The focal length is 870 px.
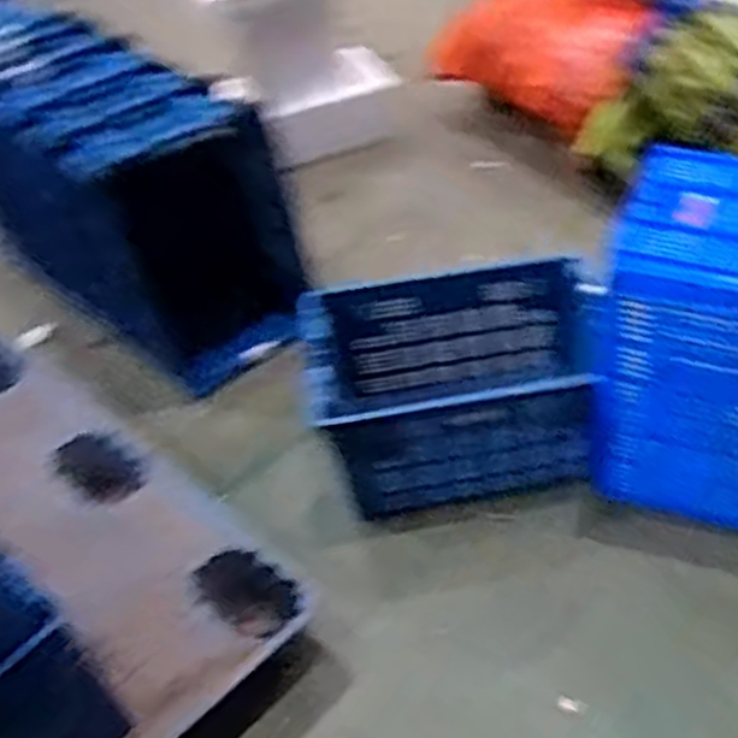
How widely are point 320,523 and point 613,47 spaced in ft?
5.392

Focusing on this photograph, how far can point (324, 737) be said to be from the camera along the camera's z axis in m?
1.492

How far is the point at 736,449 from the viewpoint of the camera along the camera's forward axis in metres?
1.525

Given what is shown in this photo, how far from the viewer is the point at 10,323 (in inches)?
107.89

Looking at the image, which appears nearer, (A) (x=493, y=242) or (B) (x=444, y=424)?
(B) (x=444, y=424)

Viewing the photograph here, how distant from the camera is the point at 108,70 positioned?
90.12 inches

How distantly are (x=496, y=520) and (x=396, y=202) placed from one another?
1308mm

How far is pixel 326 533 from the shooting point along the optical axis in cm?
175.4

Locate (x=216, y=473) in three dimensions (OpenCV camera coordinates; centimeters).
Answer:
(-31.4, 24.0, 201.9)

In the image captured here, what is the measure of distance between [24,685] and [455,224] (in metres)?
1.853

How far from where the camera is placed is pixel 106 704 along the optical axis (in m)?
1.400

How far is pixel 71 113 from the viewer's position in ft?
7.544

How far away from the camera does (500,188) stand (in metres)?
2.704

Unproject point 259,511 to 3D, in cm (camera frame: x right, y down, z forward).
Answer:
(-21.2, 30.7, 190.7)

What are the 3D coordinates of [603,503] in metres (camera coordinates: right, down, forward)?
(0.463, 0.265, 1.635)

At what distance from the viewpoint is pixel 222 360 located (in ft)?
7.607

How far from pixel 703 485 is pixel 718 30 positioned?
1.132 metres

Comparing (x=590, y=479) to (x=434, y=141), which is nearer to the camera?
(x=590, y=479)

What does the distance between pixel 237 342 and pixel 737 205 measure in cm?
134.9

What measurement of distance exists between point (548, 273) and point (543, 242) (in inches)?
33.88

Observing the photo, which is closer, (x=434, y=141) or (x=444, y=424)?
(x=444, y=424)
